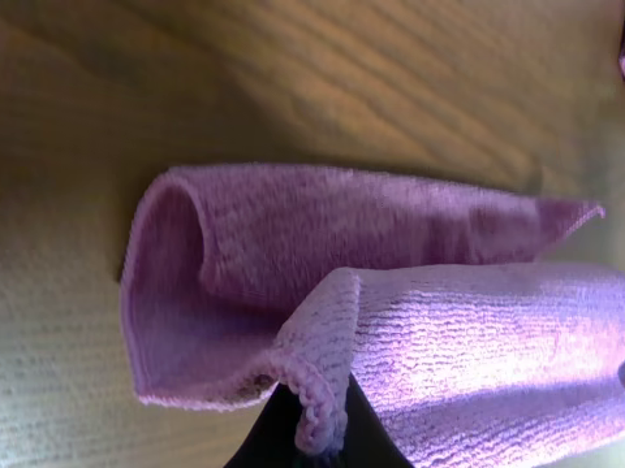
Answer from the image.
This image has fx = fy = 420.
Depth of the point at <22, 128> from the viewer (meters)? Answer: 0.118 m
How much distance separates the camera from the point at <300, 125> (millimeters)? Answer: 179 mm
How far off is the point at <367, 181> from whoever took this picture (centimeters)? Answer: 19.6 cm
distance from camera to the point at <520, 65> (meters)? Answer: 0.288 m
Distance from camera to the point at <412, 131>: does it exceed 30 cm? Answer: no
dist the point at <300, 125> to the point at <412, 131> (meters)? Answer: 0.075 m
